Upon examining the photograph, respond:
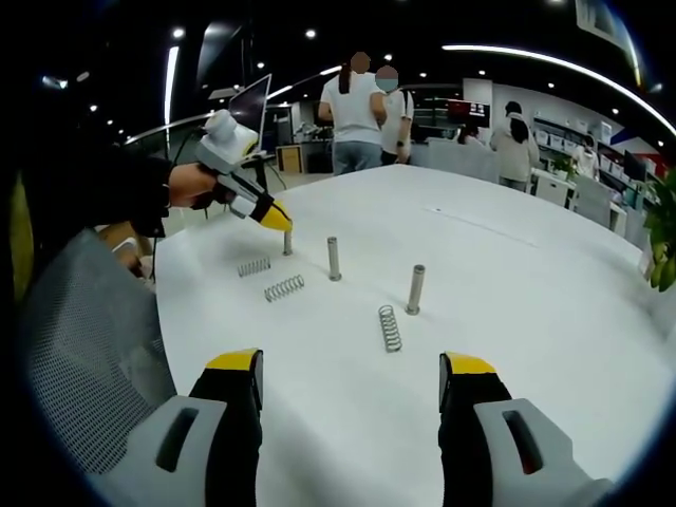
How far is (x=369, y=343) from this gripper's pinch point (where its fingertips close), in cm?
8.5

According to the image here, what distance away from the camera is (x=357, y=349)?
0.656ft

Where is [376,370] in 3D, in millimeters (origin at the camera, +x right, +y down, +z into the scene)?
(27, 99, 179)

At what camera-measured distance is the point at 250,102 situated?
52.5 centimetres

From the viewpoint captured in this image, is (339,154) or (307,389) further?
(339,154)

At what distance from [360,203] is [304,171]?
444.0 centimetres

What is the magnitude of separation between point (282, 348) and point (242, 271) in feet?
0.543

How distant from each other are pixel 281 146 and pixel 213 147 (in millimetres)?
5210

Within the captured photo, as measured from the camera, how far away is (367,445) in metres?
0.120

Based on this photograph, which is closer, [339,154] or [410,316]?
[410,316]

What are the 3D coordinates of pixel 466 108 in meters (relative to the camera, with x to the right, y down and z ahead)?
(1.873, -2.327, 2.517)

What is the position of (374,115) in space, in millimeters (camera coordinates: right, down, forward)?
(191, -943, 1257)

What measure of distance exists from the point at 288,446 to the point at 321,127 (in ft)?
17.638

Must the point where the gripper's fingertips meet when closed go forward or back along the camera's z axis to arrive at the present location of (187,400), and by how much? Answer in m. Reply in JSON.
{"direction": "back", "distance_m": 0.072}

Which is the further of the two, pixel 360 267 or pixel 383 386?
pixel 360 267

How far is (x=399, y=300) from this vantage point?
0.255m

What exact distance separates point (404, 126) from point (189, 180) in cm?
177.9

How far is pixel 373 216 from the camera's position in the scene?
1.599 ft

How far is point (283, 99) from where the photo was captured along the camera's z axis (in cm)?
465.9

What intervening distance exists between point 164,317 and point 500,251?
1.802ft

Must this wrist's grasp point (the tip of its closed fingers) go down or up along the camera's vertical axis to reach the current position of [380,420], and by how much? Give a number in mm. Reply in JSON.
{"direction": "down", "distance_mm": 63}

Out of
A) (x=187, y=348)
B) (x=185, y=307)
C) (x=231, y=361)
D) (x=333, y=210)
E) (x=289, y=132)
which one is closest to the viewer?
(x=231, y=361)

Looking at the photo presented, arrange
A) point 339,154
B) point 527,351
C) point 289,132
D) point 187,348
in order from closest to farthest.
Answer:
point 527,351 < point 187,348 < point 339,154 < point 289,132

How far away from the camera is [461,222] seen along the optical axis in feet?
1.457

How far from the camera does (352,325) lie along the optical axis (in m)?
0.226

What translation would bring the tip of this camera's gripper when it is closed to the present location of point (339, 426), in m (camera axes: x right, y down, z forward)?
(-0.009, 0.066, 0.010)

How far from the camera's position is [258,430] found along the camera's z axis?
0.221 feet
